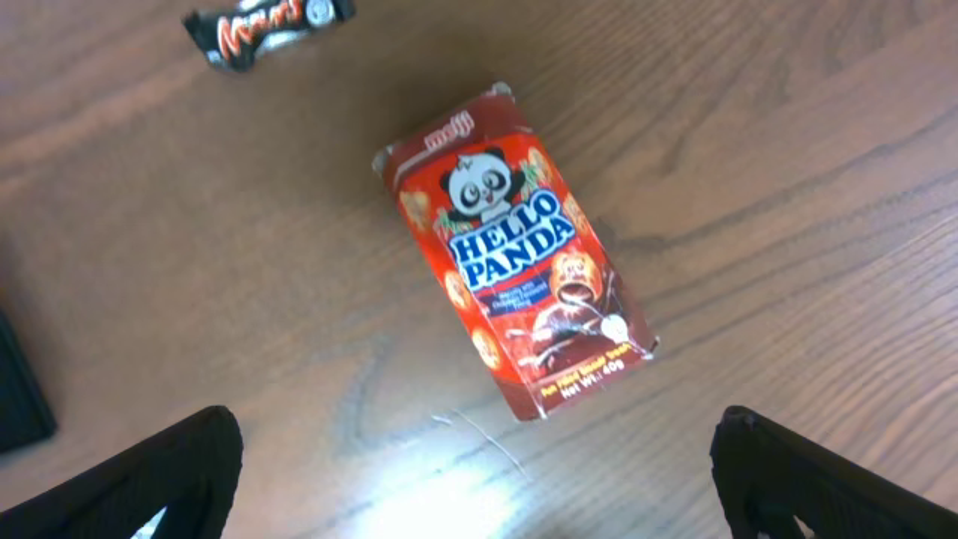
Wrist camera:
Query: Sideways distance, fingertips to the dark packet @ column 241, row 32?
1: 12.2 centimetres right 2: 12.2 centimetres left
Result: 2
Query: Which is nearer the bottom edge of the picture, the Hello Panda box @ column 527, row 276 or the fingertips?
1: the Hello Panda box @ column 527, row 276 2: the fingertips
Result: 2
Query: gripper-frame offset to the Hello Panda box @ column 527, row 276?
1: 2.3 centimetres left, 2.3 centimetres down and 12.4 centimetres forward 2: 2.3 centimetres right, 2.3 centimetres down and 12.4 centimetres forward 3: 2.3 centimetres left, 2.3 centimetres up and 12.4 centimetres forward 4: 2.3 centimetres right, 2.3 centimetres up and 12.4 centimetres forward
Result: 2
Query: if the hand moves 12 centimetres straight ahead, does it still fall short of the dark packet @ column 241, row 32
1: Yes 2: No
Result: 1
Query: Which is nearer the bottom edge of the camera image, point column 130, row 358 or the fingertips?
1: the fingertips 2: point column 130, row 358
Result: 1
